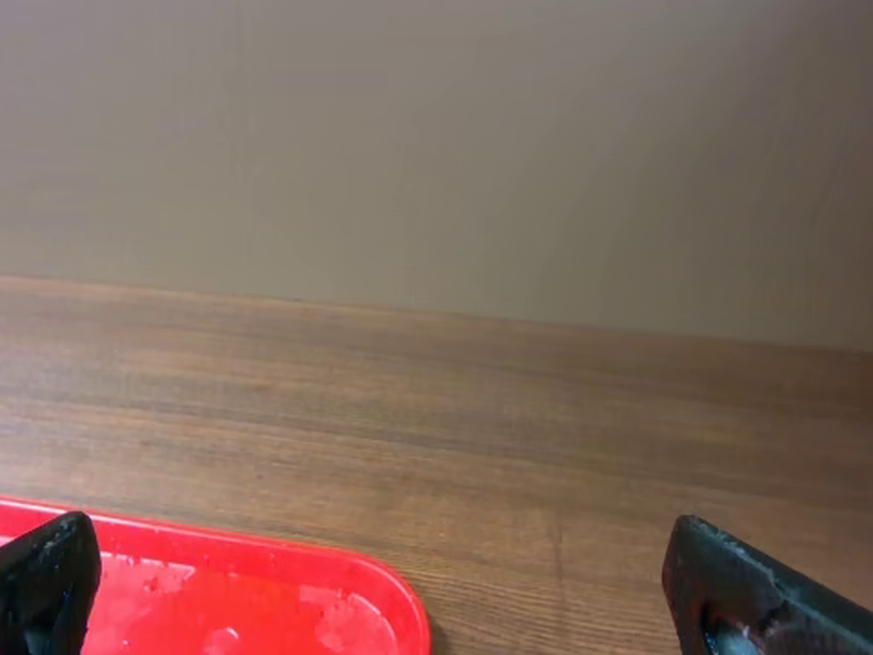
Find the left/right offset of the tray @ (208, 592) relative to the tips of the gripper. No need to be exact. 0.09m left
Guess how far the tray @ (208, 592) is from the lens. No need to be exact. 0.30m
